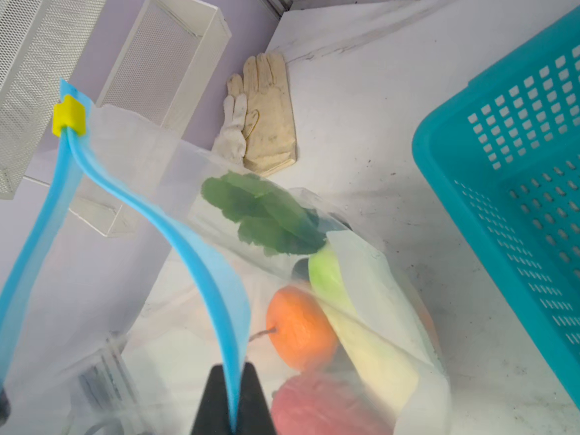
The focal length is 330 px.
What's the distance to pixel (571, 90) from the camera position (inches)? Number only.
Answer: 11.9
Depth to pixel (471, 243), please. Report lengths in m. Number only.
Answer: 0.268
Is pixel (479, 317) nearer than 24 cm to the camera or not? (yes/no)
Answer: No.
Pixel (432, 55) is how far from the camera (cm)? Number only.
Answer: 44.0
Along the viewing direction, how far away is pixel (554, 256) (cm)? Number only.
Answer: 32.8
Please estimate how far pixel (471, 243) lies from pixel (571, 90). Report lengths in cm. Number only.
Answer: 14.9
